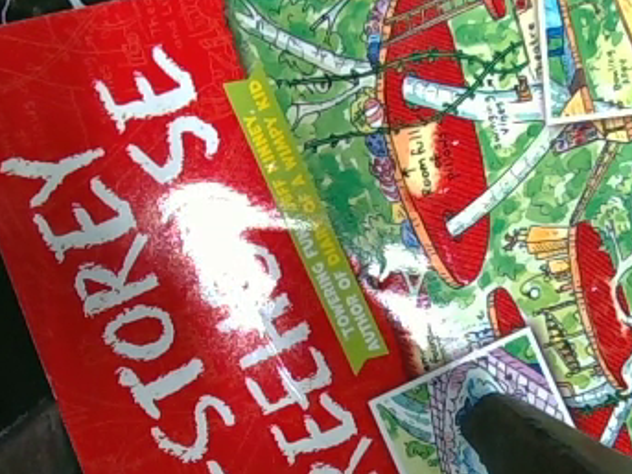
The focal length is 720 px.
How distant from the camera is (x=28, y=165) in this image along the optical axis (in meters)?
0.129

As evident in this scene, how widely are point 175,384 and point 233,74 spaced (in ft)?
0.194

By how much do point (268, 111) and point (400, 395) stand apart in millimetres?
61

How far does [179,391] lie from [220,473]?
0.060 feet

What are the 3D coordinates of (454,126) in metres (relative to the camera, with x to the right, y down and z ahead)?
(0.027, -0.022, 0.147)

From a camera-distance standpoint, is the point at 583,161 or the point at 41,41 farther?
the point at 583,161

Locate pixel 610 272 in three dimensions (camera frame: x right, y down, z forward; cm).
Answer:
(6.1, 0.7, 15.1)

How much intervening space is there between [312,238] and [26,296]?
2.14 inches

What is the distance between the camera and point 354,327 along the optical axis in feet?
0.465

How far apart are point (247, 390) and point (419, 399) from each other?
3.5cm

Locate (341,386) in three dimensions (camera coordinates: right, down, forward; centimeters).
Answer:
(0.5, 3.0, 14.1)

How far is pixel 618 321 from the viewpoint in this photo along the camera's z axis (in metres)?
0.151

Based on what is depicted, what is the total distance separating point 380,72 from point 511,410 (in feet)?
0.227

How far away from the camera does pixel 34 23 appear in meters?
0.130

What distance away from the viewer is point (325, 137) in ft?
0.464

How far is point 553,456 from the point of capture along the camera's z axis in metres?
0.110

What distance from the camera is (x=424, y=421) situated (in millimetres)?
144

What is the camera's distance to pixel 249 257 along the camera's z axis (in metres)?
0.138

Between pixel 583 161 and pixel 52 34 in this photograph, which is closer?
pixel 52 34

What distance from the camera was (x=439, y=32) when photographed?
147 millimetres
